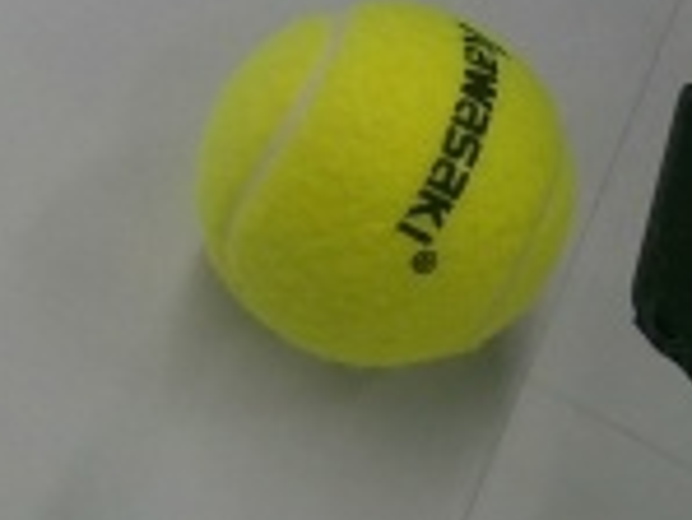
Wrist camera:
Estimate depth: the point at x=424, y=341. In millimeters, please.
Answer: 176 mm
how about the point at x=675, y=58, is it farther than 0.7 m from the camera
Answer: No
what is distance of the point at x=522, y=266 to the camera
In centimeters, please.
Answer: 17.5 cm
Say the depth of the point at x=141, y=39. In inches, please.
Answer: 9.4 in
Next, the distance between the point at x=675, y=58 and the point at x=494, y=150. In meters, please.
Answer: 0.132 m
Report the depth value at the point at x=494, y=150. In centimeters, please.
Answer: 16.6 cm
